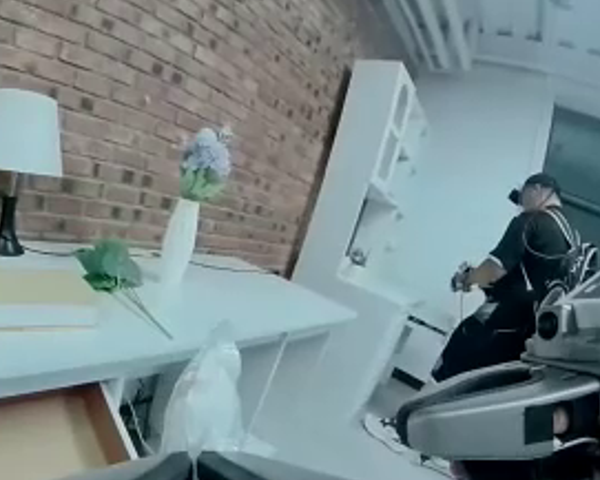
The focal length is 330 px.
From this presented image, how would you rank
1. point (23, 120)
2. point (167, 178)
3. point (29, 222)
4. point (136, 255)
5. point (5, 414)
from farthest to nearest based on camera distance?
point (167, 178) → point (136, 255) → point (29, 222) → point (23, 120) → point (5, 414)

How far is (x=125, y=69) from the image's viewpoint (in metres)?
0.867

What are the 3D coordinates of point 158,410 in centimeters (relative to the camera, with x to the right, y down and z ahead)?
(-53.9, 69.0, 114.2)

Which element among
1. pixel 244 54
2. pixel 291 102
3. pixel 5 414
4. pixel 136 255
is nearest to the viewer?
pixel 5 414

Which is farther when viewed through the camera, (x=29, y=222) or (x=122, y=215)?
(x=122, y=215)

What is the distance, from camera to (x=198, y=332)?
22.08 inches

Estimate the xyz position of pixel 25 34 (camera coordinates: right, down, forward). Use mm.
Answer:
(-619, -558, 595)

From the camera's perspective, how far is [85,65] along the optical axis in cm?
75.9

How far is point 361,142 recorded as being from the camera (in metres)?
1.874

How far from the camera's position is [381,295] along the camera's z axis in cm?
175.4

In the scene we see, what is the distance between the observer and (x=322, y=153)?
2002mm

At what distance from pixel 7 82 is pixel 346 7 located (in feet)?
5.999

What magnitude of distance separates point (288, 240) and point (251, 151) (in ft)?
2.115

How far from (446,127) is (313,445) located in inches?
104.86

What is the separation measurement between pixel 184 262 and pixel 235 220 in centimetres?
74.4

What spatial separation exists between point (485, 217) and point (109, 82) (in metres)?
2.737

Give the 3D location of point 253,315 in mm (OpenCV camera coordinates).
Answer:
(-106, 179, 785)

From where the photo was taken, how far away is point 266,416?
48.83 inches

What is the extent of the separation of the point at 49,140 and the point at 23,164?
90mm

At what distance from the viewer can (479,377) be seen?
0.178 m

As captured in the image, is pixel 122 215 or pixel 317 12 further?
pixel 317 12

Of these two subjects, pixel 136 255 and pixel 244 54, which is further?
pixel 244 54

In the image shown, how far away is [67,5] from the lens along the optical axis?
0.667m
